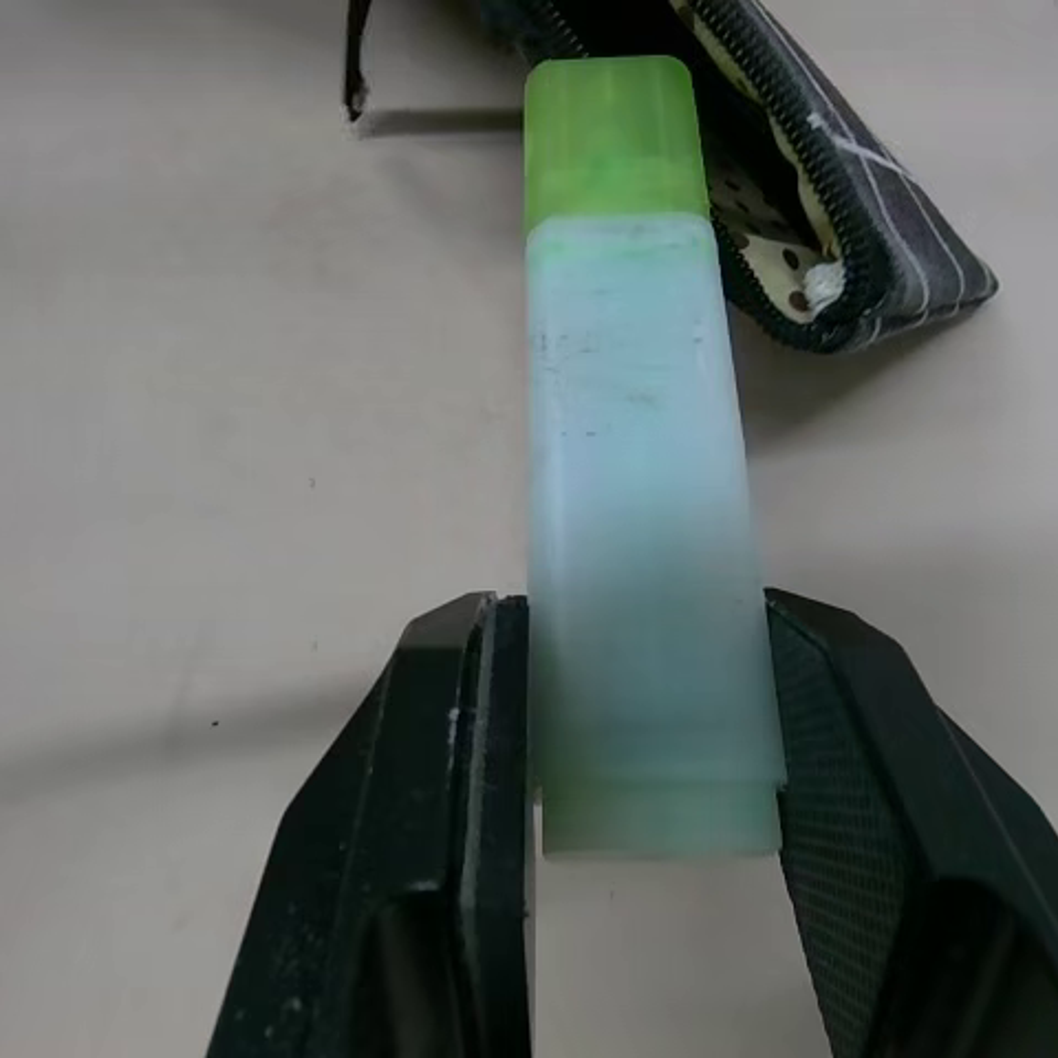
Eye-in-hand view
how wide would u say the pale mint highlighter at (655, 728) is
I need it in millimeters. 23 millimeters
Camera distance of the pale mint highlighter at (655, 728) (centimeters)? 8.1 centimeters
